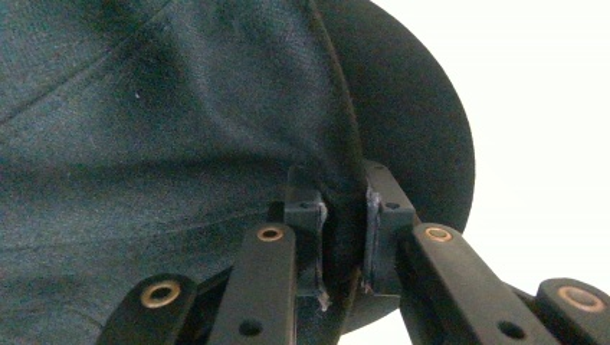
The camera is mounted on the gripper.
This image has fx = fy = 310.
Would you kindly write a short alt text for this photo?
Gripper jaws close around the edge of a dark cloth item against a white background.
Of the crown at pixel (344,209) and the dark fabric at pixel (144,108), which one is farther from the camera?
The dark fabric
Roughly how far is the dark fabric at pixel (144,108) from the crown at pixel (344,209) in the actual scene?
8.9 centimetres
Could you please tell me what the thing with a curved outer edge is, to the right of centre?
A smooth, dark, rounded piece, like a cap's brim
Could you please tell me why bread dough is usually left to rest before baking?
Resting gives the yeast time to make gas, so the dough rises and the bread turns out lighter.
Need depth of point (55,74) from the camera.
11.7 centimetres
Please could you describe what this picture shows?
A close-up shows two dark gripper fingers pinching a dark fabric item, which has a rounded black part behind it and looks like a cap, with a plain white surface at the right.
